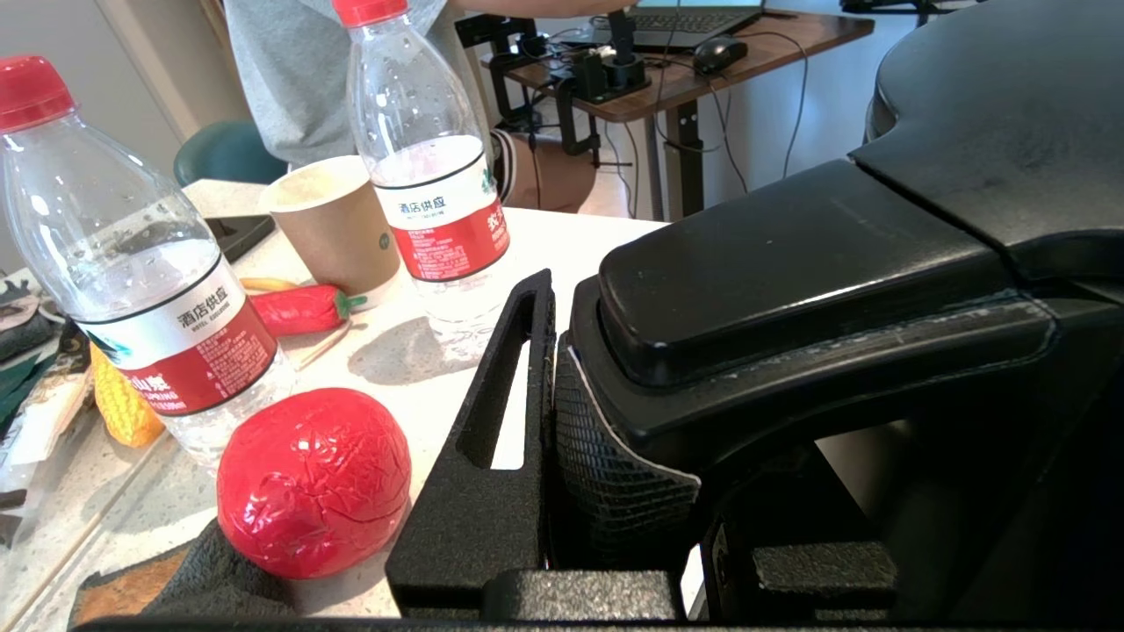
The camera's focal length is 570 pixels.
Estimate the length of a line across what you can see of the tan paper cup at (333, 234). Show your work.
Actual size ≈ 10.4 cm
Endpoints: (304, 167), (359, 294)
Size in pixels = √((359 − 304)² + (294 − 167)²) = 138 px
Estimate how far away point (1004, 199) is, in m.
0.067
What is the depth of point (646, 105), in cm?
86.0
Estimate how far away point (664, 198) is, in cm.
147.8
